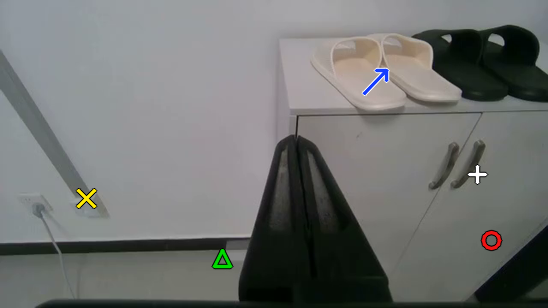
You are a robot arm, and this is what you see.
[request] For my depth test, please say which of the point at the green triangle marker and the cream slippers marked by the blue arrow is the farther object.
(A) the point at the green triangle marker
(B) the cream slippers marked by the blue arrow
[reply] (A)
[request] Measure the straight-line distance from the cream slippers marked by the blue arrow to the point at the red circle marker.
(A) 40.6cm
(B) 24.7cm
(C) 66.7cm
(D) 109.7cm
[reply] (A)
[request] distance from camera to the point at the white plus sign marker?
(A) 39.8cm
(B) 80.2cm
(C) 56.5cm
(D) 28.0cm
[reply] (A)
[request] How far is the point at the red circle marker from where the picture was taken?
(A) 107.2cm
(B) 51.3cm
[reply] (B)
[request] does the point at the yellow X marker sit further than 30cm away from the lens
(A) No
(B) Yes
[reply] (B)
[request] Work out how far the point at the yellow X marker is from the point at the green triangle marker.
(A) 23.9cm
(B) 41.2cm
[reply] (B)
